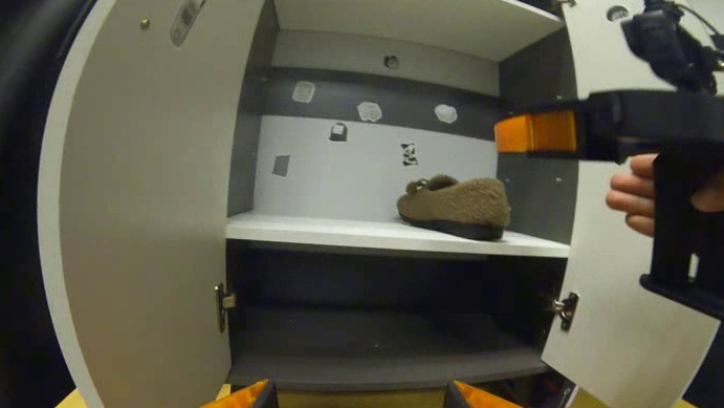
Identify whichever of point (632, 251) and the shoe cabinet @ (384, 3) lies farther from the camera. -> shoe cabinet @ (384, 3)
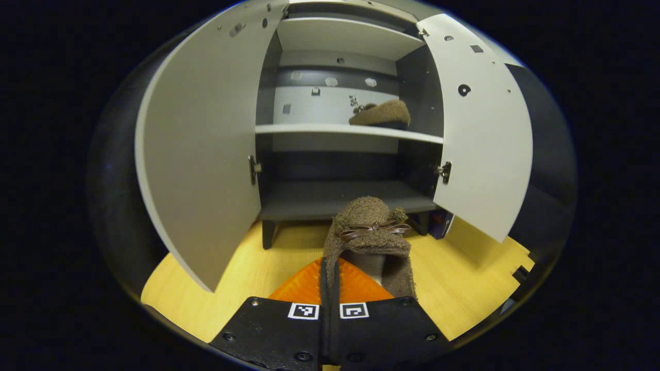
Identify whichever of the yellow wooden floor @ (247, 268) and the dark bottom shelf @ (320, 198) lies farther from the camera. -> dark bottom shelf
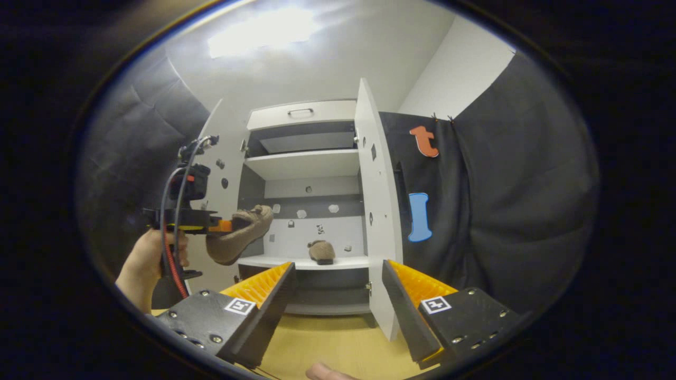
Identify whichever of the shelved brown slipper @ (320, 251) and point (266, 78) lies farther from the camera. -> point (266, 78)
